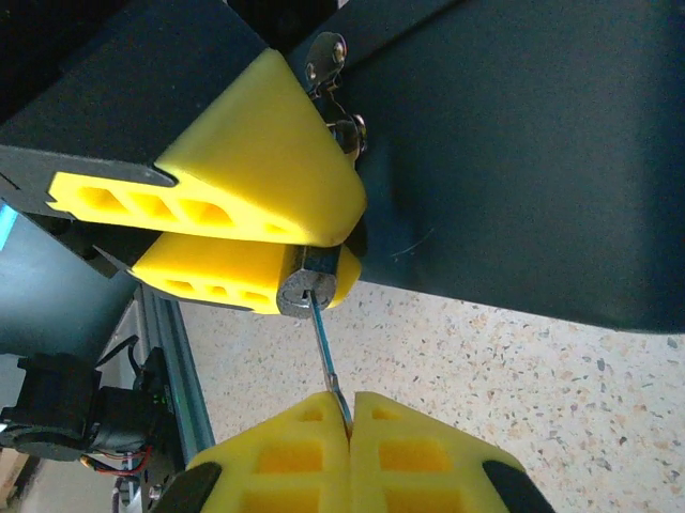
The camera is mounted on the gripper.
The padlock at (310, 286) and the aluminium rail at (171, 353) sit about 19 in from each other.
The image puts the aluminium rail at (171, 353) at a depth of 20 in.
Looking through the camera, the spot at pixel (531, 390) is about 8 in away.
